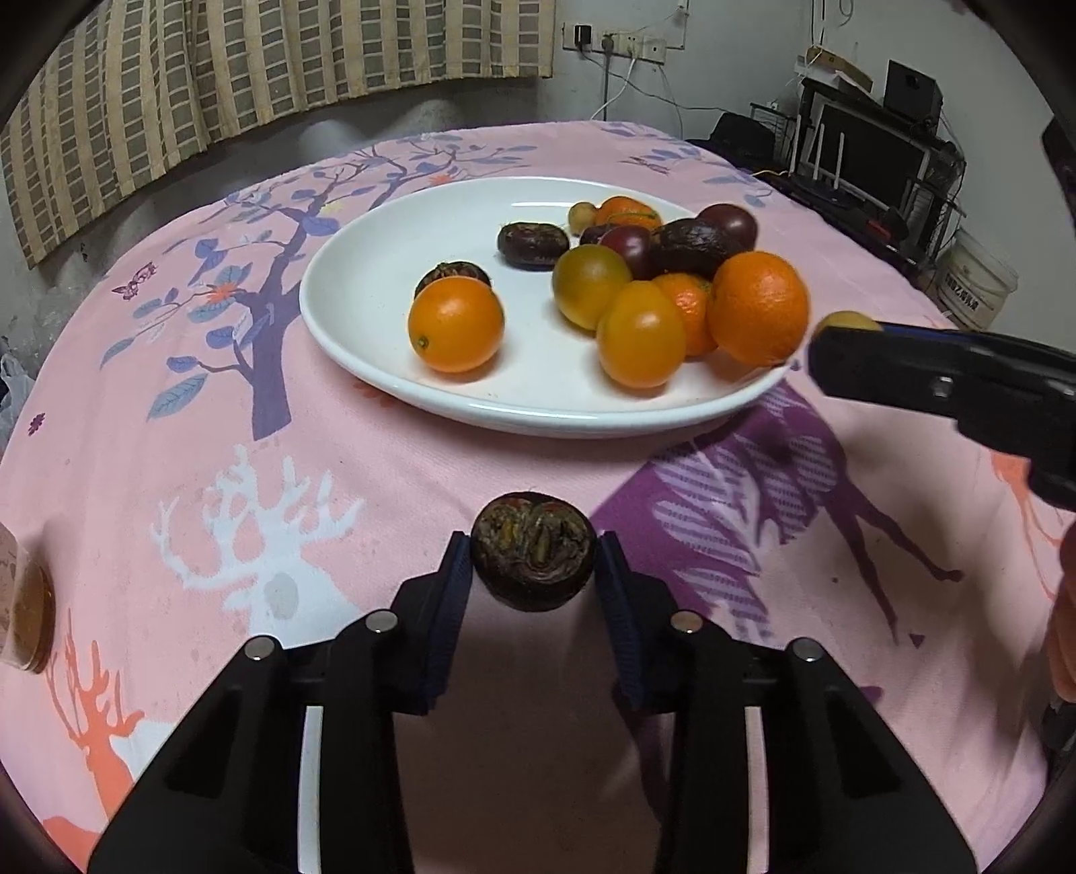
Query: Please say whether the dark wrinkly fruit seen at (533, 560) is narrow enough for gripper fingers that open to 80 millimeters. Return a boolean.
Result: True
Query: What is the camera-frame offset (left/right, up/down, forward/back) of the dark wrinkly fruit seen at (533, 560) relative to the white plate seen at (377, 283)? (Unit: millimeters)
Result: Right by 86 millimeters, down by 120 millimeters and back by 98 millimeters
